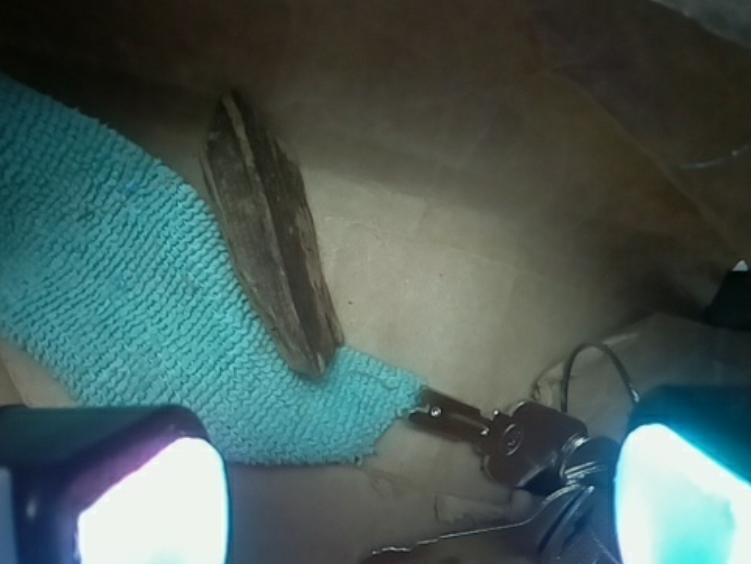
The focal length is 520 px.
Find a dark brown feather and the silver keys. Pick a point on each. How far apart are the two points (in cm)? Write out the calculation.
Dark brown feather: at (273, 239), depth ≈ 11.8 cm
Silver keys: at (538, 479), depth ≈ 13.7 cm
Difference across the image ≈ 9.2 cm
Depth difference = 13.7 − 11.8 = 1.9 cm
Total distance = √(difference across the image² + depth difference²) = √(9.2² + 1.9²) = 9.4 cm
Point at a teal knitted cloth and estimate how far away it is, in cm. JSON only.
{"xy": [109, 282], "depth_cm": 11.1}
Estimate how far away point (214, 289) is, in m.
0.116
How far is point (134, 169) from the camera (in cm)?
10.9
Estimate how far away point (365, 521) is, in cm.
12.8
